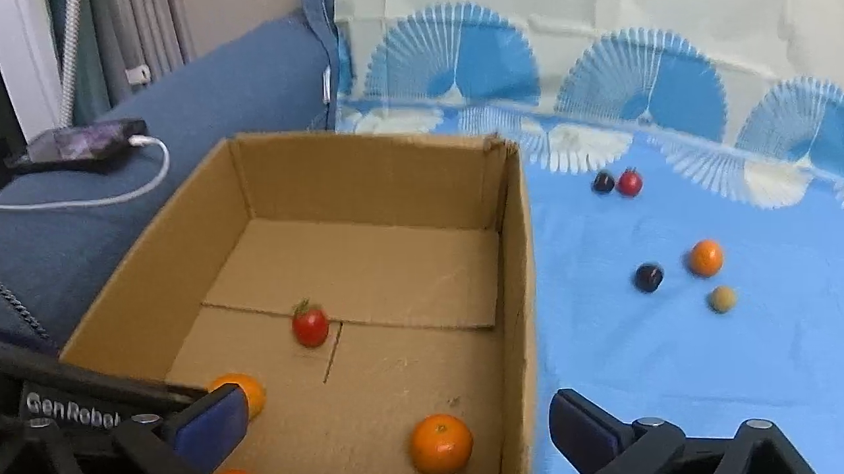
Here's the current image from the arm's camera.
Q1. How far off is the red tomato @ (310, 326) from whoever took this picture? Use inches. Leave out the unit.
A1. 15

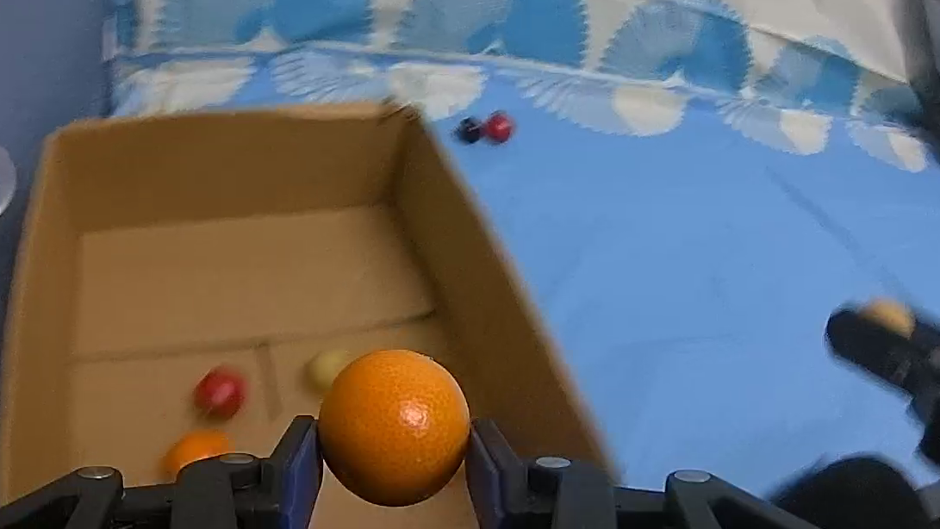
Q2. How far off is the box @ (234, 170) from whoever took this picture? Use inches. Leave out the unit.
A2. 19

